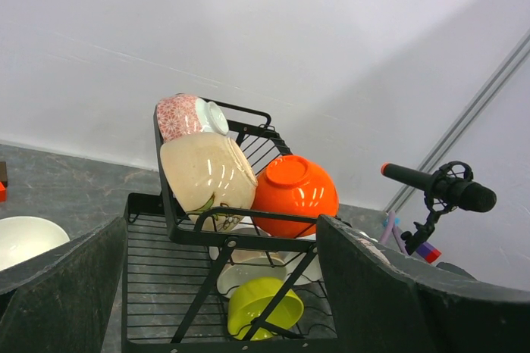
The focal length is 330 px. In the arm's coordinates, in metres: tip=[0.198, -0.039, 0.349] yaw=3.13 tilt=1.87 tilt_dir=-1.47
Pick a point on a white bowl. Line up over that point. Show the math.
White bowl: at (17, 238)
Going straight down, the gripper lands: below the picture
Error right in the picture ≈ -0.199 m
Error up in the picture ≈ 0.231 m
Picture right, in the arm's axes = (cos(yaw), sin(yaw)) = (cos(3.13), sin(3.13)) = (-1.000, 0.012)
Picture up, in the arm's axes = (-sin(yaw), cos(yaw)) = (-0.012, -1.000)
Move = error right * picture right + error up * picture up = -0.199 * (-1.000, 0.012) + 0.231 * (-0.012, -1.000) = (0.196, -0.233) m
New position = tip + move = (0.198, -0.039) + (0.196, -0.233) = (0.394, -0.272) m
Length of the move = sqrt(0.196^2 + (-0.233)^2) = 0.304 m
Already lined up (within 0.02 m)? 0.304 >= 0.02, so no
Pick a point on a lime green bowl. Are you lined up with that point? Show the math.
Lime green bowl: at (253, 295)
Going straight down, the gripper lands: below the picture
Error right in the picture ≈ 0.130 m
Error up in the picture ≈ 0.175 m
Picture right, in the arm's axes = (cos(yaw), sin(yaw)) = (cos(3.13), sin(3.13)) = (-1.000, 0.012)
Picture up, in the arm's axes = (-sin(yaw), cos(yaw)) = (-0.012, -1.000)
Move = error right * picture right + error up * picture up = 0.130 * (-1.000, 0.012) + 0.175 * (-0.012, -1.000) = (-0.132, -0.173) m
New position = tip + move = (0.198, -0.039) + (-0.132, -0.173) = (0.066, -0.212) m
Length of the move = sqrt((-0.132)^2 + (-0.173)^2) = 0.218 m
Lined up (within 0.02 m)? 0.218 >= 0.02, so no
